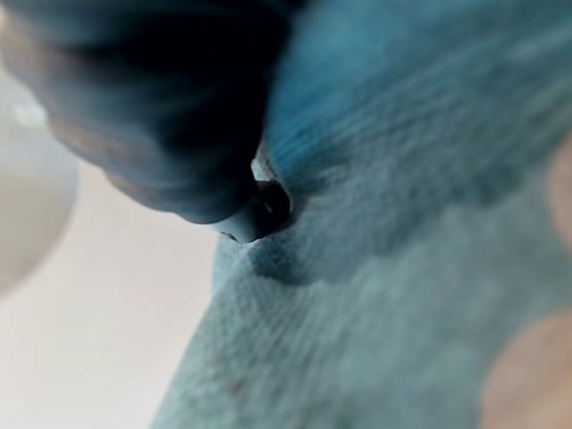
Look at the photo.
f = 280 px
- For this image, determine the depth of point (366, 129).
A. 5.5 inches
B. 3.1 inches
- B. 3.1 inches
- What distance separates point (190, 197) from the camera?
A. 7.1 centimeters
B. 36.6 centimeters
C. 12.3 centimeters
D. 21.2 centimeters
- A. 7.1 centimeters
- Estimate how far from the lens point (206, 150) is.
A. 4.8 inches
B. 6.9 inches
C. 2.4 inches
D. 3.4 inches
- C. 2.4 inches
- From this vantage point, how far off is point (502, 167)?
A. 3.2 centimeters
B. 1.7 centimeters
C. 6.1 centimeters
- C. 6.1 centimeters
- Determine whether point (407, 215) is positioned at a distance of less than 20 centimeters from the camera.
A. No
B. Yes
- B. Yes
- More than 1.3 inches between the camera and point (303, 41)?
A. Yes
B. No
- A. Yes
